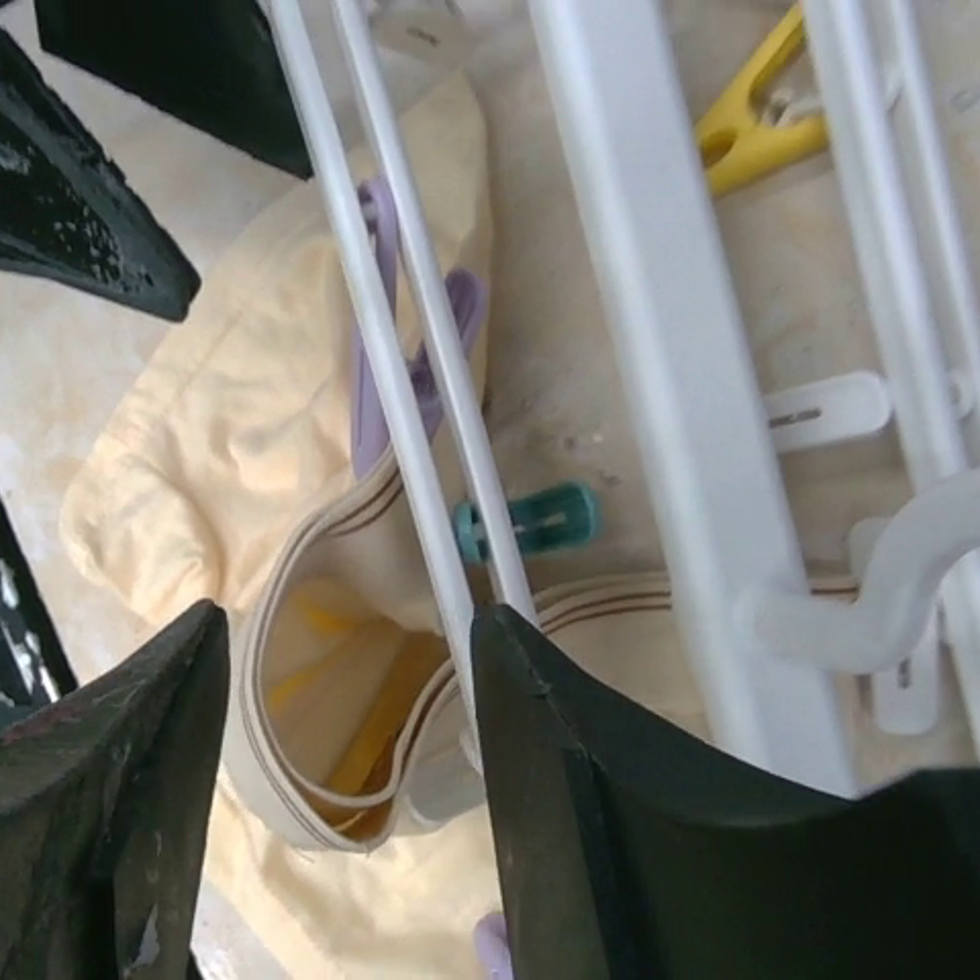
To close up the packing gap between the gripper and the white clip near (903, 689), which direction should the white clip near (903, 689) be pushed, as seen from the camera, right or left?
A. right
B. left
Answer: B. left
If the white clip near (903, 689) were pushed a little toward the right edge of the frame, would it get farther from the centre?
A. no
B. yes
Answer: B. yes
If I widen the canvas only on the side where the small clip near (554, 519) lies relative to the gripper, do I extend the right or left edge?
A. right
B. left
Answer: A. right
